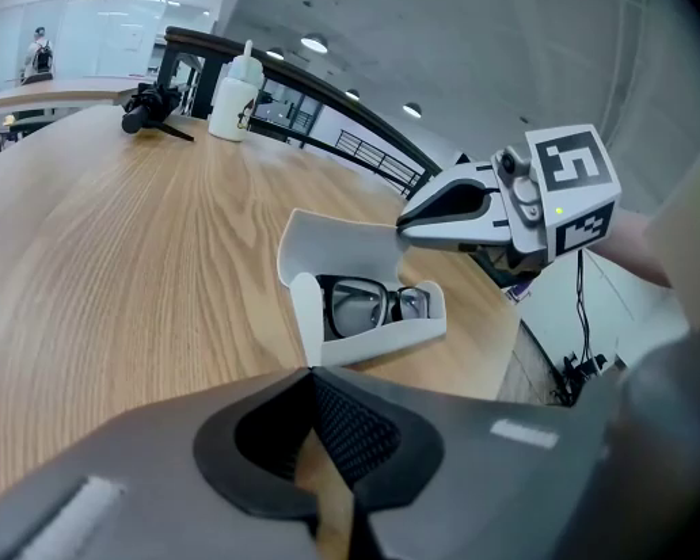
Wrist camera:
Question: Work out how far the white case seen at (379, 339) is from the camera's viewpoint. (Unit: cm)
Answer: 14.8

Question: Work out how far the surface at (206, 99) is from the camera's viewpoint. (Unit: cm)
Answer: 43.0

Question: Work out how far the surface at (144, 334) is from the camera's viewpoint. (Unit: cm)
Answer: 7.1

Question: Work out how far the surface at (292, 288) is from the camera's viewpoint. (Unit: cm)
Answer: 15.1

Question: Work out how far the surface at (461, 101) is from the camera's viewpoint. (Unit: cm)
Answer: 355.3

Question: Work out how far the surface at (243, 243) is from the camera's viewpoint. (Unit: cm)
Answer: 15.7

